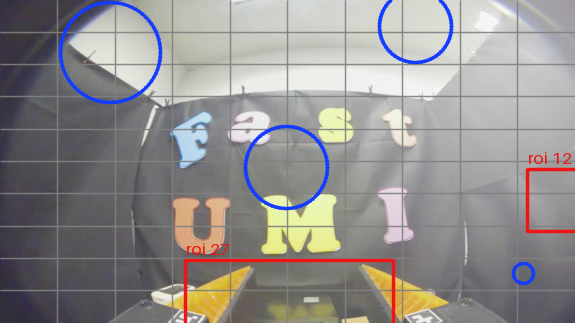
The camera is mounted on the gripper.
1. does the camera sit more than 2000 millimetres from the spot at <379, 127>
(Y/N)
N
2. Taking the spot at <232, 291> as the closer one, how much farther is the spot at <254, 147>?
965 millimetres
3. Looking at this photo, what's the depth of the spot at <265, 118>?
1143 millimetres
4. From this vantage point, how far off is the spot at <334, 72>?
1680 millimetres
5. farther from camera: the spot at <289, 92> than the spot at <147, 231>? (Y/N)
Y
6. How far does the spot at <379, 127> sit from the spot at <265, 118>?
650 millimetres
